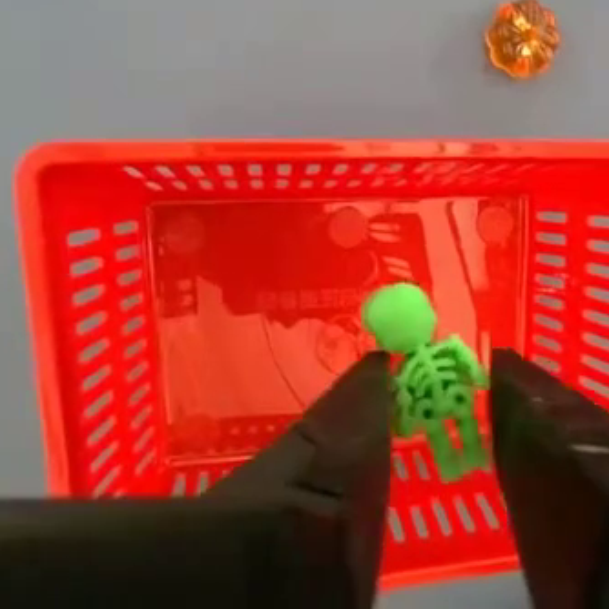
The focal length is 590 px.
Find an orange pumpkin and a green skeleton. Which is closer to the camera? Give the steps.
Orange pumpkin: pixel (524, 35), depth ≈ 18.8 cm
Green skeleton: pixel (427, 371), depth ≈ 10.4 cm
Depths: 10.4 < 18.8
Closer: green skeleton
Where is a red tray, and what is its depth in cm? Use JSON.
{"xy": [81, 318], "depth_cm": 13.7}
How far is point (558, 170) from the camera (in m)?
0.155
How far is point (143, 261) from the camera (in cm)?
17.4
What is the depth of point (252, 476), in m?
0.060
